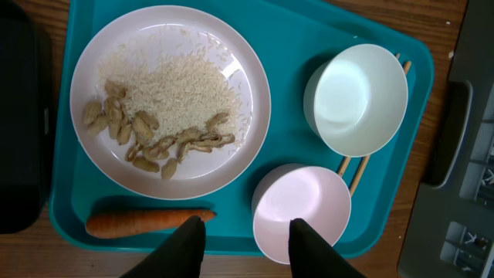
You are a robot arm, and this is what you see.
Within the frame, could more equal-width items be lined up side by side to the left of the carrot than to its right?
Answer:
no
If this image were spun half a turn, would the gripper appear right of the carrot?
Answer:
no
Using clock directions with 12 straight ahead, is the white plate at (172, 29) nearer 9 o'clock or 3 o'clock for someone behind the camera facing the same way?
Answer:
9 o'clock
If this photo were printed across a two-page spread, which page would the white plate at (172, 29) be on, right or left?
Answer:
left
